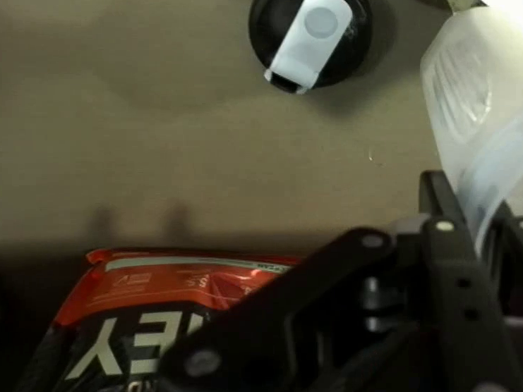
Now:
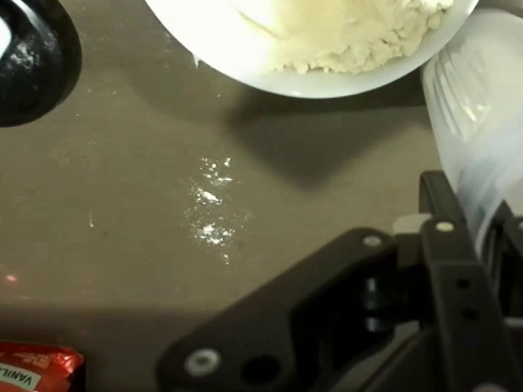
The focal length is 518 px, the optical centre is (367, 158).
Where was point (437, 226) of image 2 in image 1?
on the gripper
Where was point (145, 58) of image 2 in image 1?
[417, 20]
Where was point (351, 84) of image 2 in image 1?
out of view
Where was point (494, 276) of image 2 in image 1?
on the gripper
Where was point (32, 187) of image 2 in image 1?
[332, 133]
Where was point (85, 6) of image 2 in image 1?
out of view
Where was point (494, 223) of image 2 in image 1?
on the gripper
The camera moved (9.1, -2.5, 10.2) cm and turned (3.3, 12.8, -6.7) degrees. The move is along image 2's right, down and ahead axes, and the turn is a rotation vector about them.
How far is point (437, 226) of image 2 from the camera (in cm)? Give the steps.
Same point in image 1: it moves with the camera, so can't triangulate
Depth by eye: about 12.9 cm
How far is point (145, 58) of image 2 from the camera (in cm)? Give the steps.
Same point in image 1: (417, 20)
Lens distortion: small
Without the rotation = (417, 20) rotated by (-3.3, -12.8, 6.7) degrees = (315, 51)
Shift in x = 315 - 145 = 170 px
Pixels from centre = 315 - 367 = -52 px
Depth = (focal length * move right - pixels from centre * move ahead) / shift = (518 * 9.1 - (-52) * 10.2) / 170 = (4713.8 - (-530.4)) / 170 = 5244.2 / 170 = 30.8 cm
